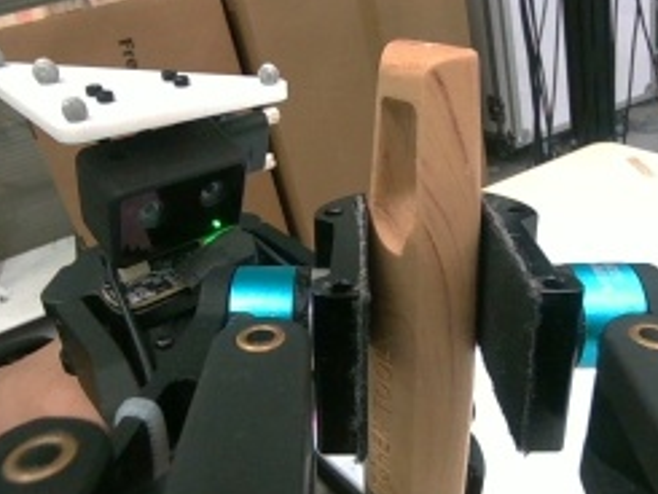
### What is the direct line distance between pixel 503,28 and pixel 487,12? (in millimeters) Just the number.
86

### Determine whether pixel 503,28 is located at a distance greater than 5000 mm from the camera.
no

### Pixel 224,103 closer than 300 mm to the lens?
yes

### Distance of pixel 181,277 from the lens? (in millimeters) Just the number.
181

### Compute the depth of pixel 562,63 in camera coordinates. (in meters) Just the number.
1.32

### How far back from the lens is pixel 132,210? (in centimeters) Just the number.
16

